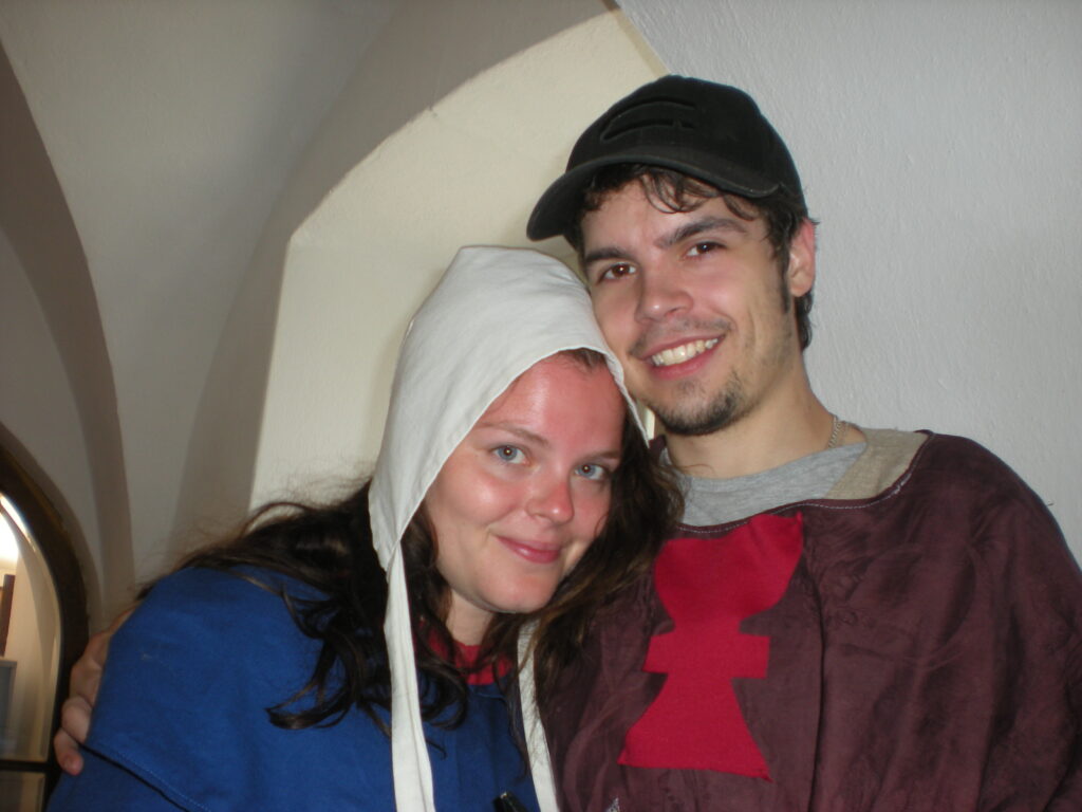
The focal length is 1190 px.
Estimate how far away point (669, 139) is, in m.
0.805
